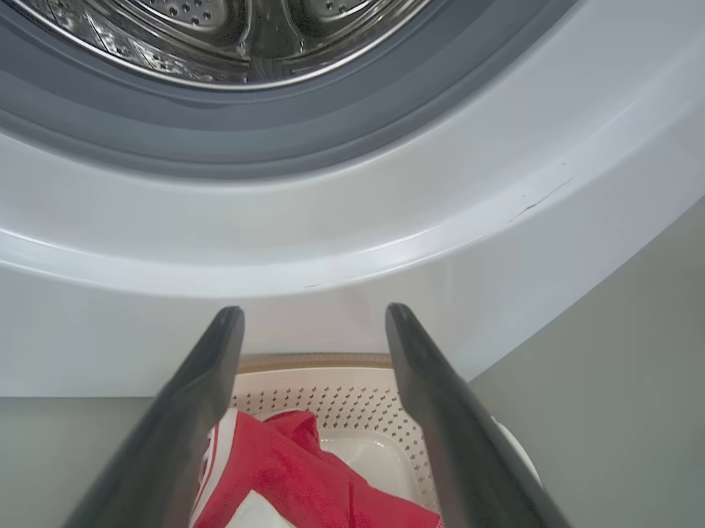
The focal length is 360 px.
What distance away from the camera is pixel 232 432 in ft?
0.93

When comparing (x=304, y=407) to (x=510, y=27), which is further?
(x=304, y=407)

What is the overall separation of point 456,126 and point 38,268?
254 millimetres

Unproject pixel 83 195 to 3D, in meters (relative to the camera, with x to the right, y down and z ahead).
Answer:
(-0.147, -0.038, 0.182)

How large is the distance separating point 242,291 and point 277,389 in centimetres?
13.5

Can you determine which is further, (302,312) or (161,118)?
(302,312)

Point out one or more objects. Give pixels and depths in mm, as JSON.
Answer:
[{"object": "steel drum", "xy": [227, 28], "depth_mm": 453}, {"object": "clothes", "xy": [285, 477], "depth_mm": 267}]

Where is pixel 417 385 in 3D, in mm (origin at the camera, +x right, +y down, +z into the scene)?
(15, 27, 79)

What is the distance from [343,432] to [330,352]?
144 mm

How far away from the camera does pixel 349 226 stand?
23.0 centimetres

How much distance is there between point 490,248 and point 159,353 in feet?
0.90

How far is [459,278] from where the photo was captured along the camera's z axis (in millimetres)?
262

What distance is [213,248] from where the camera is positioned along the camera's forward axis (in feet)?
0.74

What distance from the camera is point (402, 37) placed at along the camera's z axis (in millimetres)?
183

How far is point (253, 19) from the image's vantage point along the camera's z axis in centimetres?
45.2

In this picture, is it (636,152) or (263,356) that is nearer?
(636,152)

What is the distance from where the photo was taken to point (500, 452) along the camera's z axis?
0.06 m

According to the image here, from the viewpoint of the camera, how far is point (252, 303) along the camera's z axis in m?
0.25
